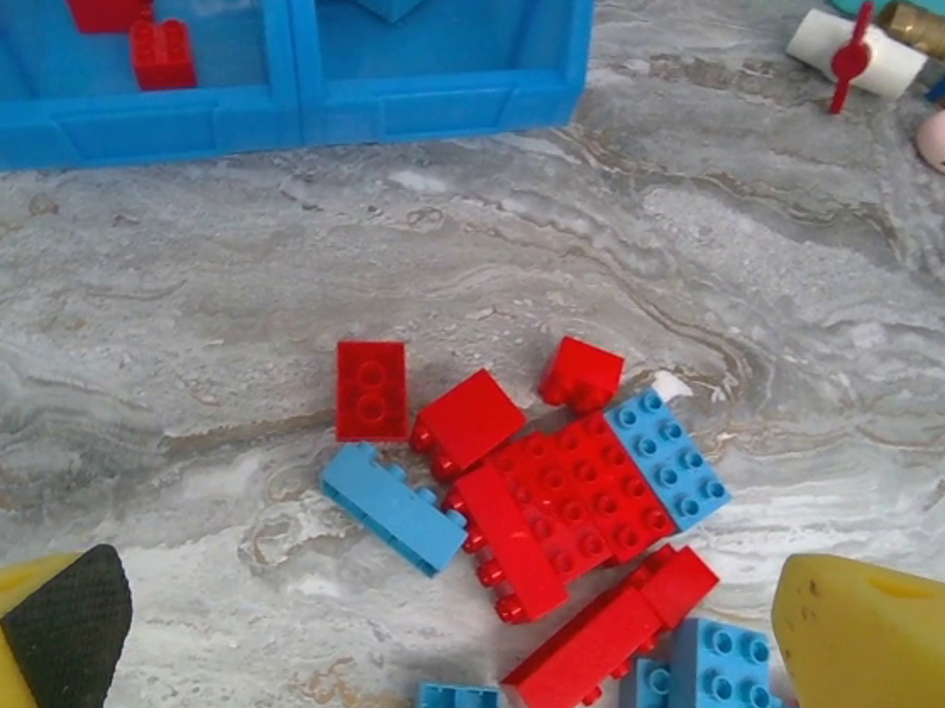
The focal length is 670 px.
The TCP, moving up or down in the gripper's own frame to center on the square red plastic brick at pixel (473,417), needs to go 8.5 cm down.
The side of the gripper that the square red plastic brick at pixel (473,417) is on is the right.
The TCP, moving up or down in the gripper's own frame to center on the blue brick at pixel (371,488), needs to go 10.2 cm down.
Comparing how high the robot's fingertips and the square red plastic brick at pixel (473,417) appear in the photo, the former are lower.
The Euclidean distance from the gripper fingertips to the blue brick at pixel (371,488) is 18.6 cm.
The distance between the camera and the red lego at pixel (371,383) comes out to 30.3 cm.
